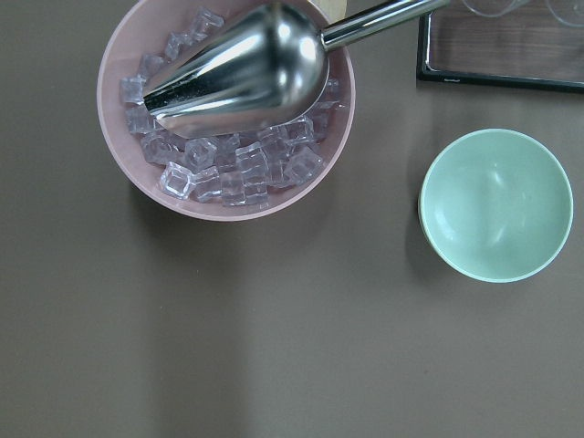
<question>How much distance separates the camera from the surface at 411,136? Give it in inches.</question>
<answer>about 16.7 in</answer>
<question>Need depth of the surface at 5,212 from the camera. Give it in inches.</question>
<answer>about 16.0 in</answer>
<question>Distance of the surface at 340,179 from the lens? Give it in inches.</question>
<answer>about 16.6 in</answer>
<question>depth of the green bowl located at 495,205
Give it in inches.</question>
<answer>about 16.3 in</answer>
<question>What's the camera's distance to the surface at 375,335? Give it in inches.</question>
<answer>about 16.3 in</answer>
